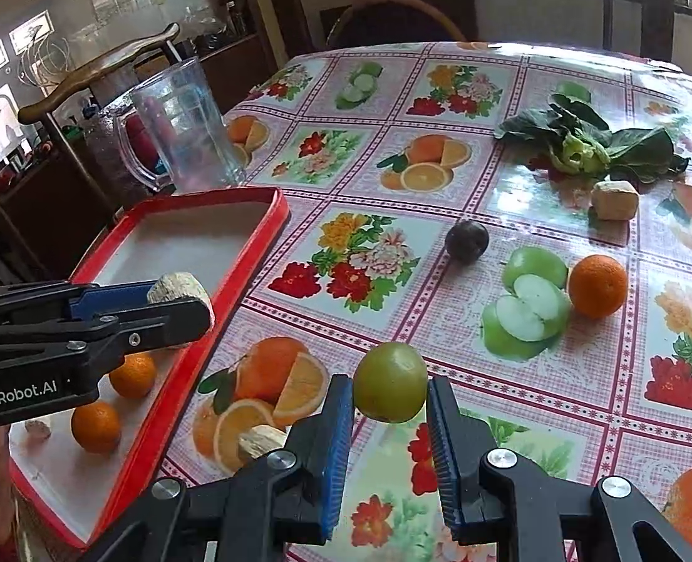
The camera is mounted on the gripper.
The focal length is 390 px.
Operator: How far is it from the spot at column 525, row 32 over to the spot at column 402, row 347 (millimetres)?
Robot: My estimate is 1579 millimetres.
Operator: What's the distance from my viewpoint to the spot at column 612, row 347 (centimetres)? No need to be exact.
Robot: I'd estimate 17 centimetres.
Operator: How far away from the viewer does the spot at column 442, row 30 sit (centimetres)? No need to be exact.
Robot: The spot at column 442, row 30 sits about 135 centimetres away.
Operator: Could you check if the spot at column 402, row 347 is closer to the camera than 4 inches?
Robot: No.
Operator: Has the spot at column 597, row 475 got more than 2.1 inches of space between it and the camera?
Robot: Yes.
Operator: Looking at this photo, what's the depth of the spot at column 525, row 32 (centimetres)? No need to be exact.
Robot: That's 115 centimetres.
